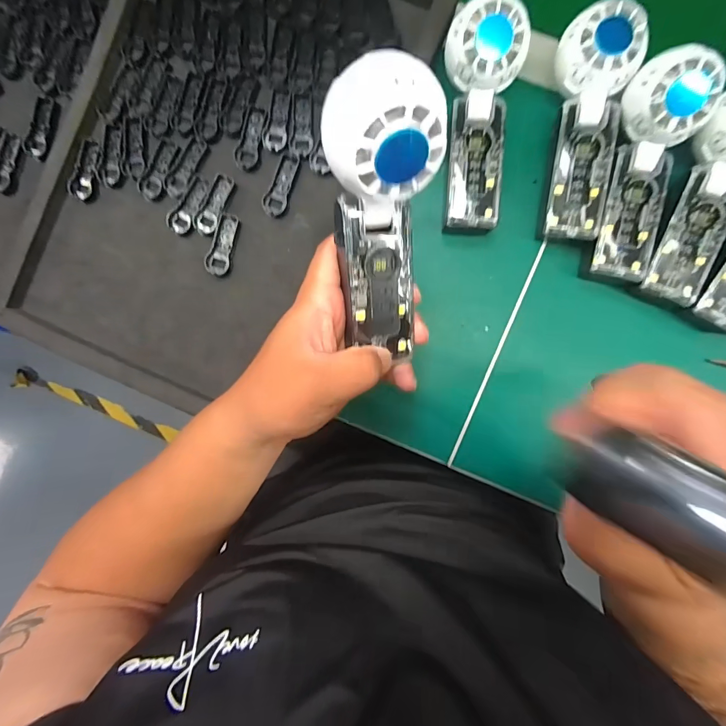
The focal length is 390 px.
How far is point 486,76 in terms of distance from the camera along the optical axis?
0.998 ft

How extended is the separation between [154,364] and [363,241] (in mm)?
254

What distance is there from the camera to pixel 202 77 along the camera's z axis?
1.132ft

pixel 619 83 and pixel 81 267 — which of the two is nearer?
pixel 619 83

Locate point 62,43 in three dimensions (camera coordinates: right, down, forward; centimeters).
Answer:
(-27.3, -29.0, 35.1)

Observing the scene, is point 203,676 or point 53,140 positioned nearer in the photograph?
point 203,676

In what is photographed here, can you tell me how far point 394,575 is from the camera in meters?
0.27

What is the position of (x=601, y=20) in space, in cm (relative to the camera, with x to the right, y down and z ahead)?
(17.7, -25.5, 28.7)

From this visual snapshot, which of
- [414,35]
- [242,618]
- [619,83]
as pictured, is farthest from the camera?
[414,35]

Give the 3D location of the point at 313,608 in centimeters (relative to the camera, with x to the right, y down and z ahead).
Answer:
(-2.9, 14.8, 23.2)

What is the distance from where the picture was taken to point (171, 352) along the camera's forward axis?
1.219 feet

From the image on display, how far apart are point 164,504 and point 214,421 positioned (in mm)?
81

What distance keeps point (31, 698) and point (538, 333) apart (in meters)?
0.41

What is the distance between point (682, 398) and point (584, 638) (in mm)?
164

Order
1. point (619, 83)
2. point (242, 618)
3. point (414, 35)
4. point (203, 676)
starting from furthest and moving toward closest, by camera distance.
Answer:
point (414, 35), point (619, 83), point (242, 618), point (203, 676)

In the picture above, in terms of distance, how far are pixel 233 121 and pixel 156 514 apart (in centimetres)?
33.6

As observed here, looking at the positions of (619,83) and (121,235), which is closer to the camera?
(619,83)

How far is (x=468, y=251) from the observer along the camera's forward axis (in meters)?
0.35

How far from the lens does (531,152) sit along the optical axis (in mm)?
350

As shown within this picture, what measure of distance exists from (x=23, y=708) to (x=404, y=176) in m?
0.32

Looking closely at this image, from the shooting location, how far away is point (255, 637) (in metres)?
0.21

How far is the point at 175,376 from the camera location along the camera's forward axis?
372mm

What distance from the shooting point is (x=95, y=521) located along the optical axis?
0.29 metres
